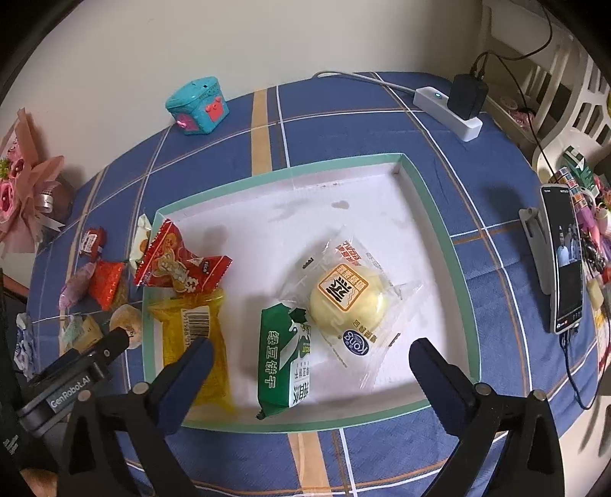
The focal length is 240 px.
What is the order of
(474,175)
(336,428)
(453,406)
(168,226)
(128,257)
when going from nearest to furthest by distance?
(453,406) < (336,428) < (168,226) < (474,175) < (128,257)

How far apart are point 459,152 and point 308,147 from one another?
0.211 metres

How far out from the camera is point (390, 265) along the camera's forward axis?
20.6 cm

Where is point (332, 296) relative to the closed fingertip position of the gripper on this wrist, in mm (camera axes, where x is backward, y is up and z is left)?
(-27, 18, -14)

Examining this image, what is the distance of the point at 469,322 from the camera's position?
0.511 feet

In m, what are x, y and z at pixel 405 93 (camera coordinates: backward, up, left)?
(-0.308, 0.313, -0.172)

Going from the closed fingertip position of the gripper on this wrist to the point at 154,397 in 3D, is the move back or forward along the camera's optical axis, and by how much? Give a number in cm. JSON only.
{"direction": "back", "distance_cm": 7.2}

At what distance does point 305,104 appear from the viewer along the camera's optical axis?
1.026ft

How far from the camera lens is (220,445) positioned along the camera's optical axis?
0.543ft

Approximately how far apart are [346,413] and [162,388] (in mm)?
149

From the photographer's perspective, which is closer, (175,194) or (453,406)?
(453,406)

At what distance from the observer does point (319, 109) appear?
0.993 feet

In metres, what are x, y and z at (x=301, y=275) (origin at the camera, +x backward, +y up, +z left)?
(-0.213, -0.006, 0.007)

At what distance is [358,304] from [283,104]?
35.3cm

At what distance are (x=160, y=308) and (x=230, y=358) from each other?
7.8 cm

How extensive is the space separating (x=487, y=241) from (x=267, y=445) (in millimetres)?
300

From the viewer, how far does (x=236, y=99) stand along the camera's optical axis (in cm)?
36.4

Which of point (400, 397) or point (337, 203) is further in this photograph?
point (337, 203)

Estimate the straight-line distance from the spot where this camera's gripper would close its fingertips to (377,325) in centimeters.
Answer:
4.5

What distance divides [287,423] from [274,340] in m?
0.076

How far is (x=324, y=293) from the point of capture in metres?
0.160

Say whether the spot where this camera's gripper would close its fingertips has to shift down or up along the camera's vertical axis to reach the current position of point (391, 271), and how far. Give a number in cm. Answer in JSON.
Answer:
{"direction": "up", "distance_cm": 3.4}

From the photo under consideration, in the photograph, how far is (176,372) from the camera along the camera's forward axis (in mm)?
72

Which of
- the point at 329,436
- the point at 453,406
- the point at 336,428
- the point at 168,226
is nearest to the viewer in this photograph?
the point at 453,406

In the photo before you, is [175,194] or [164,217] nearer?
[164,217]

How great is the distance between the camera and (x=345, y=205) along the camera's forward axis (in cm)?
23.4

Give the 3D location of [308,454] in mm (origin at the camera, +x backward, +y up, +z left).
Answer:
(-157, -160, 1)
